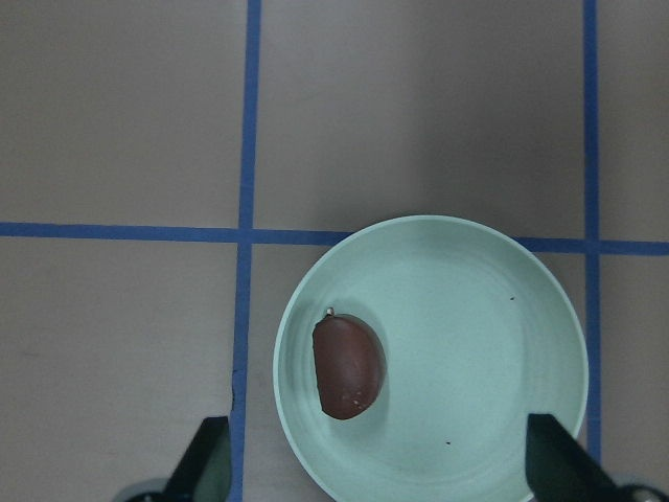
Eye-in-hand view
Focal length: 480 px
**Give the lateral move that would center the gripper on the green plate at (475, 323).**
Should be 8.1 centimeters right.

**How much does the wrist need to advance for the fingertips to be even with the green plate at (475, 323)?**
It's 16.8 centimeters.

